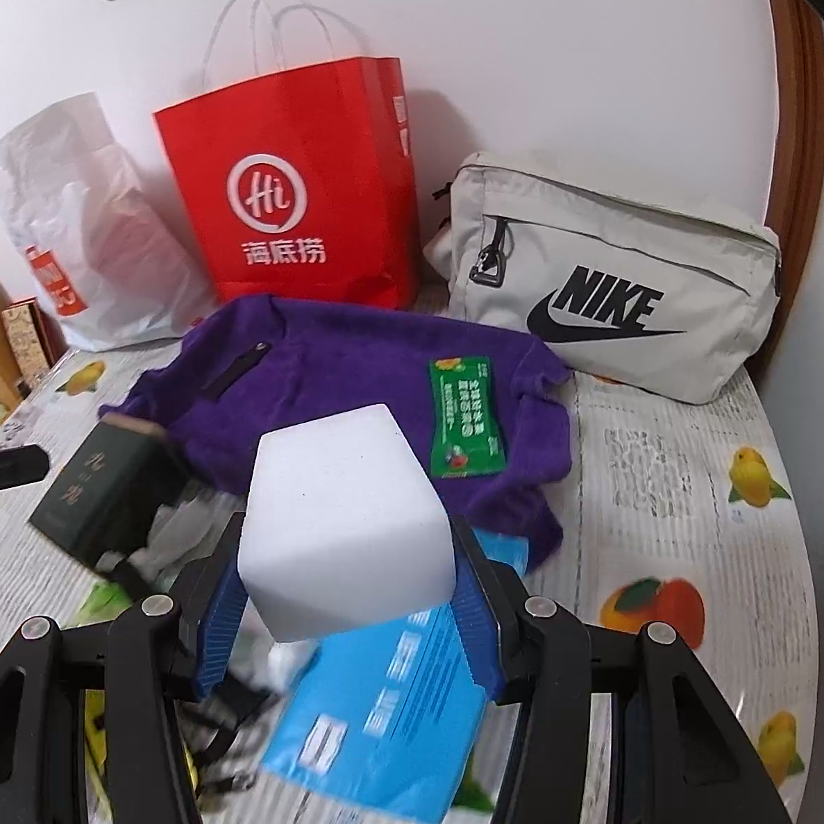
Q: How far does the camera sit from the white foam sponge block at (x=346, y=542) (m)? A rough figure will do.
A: Its depth is about 0.10 m.
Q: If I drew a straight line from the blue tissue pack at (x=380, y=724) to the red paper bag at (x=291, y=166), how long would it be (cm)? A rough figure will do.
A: Just about 41 cm.
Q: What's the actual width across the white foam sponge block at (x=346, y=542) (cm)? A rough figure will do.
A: I'd say 5 cm.
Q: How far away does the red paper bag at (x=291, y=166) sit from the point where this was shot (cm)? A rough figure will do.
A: The red paper bag at (x=291, y=166) sits about 34 cm away.
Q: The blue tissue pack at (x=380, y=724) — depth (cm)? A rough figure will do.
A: Close to 15 cm.
